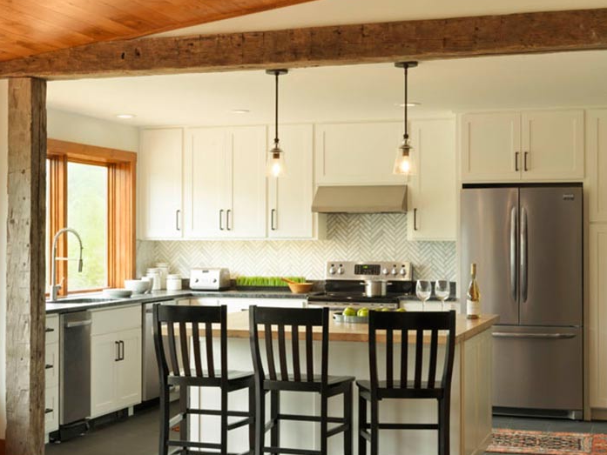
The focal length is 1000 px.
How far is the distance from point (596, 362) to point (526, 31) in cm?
350

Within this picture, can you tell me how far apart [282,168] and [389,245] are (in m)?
2.32

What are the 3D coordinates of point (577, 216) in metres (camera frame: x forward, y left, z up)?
(7.51, -2.01, 0.08)

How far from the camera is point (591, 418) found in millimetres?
7622

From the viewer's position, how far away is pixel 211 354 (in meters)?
4.88

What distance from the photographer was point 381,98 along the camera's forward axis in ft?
23.4

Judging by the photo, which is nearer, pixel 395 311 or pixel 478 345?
pixel 395 311

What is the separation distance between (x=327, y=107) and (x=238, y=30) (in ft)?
7.78

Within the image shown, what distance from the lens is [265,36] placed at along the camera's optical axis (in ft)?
17.1

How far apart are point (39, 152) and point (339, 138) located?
10.4 feet

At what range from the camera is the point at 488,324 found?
590 centimetres

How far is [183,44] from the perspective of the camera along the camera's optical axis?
17.6 feet

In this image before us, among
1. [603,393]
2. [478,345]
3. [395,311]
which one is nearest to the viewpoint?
[395,311]

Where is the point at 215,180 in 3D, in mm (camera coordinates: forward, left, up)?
(8701, 767, 410)

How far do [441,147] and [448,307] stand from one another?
1.48 m

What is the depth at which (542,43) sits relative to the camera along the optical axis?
15.9ft

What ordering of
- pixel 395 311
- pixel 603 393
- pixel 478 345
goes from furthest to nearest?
pixel 603 393 → pixel 478 345 → pixel 395 311

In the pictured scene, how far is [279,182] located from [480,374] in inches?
130

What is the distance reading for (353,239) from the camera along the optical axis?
869cm

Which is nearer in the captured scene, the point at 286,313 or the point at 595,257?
the point at 286,313

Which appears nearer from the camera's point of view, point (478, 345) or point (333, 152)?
point (478, 345)

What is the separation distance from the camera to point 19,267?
5.74 m

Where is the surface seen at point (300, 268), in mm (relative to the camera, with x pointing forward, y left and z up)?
(8832, 32, -361)
